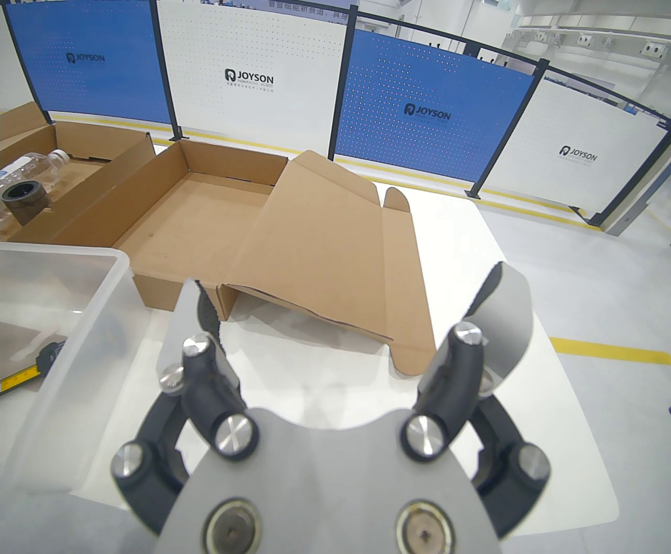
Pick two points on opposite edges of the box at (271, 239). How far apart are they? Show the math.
True span ~ 47.9 cm
Edges: (99, 194), (422, 279)
Apparent span = sqrt((422 - 99)**2 + (279 - 194)**2) = 334 px
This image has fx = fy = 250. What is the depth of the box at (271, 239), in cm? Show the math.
Depth = focal length * true span / apparent span = 250 * 47.9 / 334 = 35.9 cm
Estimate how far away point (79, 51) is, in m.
1.88
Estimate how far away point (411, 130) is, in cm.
214.3
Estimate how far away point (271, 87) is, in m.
2.03
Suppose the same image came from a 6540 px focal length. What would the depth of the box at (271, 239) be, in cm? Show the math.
Depth = focal length * true span / apparent span = 6540 * 47.9 / 334 = 937.9 cm
